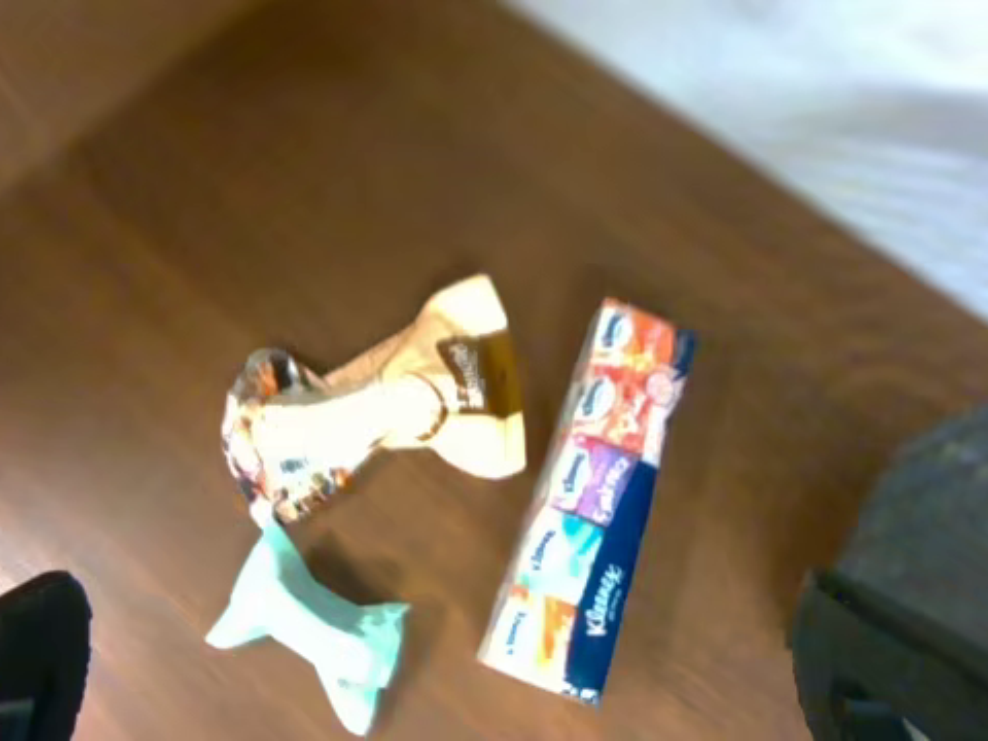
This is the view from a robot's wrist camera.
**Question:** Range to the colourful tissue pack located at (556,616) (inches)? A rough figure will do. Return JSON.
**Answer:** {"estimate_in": 16}

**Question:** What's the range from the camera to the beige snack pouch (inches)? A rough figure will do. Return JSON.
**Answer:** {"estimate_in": 19}

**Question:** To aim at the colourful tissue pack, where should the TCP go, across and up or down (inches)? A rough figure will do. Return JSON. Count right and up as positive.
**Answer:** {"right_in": 2, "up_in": -10}

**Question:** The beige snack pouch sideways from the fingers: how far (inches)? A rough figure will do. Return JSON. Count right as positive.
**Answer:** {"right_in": -1}

